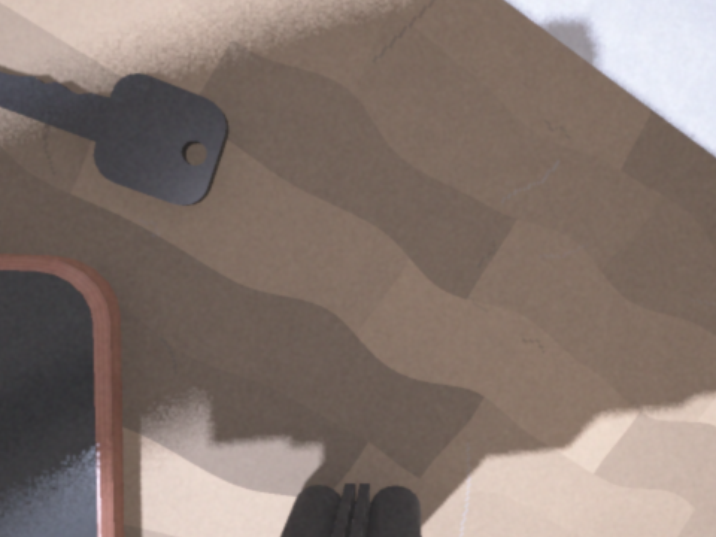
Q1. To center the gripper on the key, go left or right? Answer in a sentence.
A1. For alignment with the key, the direction of travel is left.

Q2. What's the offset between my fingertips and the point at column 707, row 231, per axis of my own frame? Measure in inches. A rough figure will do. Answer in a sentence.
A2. Your fingertips get to the point at column 707, row 231 if you move the hand 3 in to the right, 2 in up and 1 in forward.

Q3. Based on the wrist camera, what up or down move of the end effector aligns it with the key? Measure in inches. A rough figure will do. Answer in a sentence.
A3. To line the gripper up with the key in its own frame, it must move 3 in up.

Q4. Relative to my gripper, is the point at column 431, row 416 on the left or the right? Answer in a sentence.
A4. The point at column 431, row 416 lies to the gripper's right.

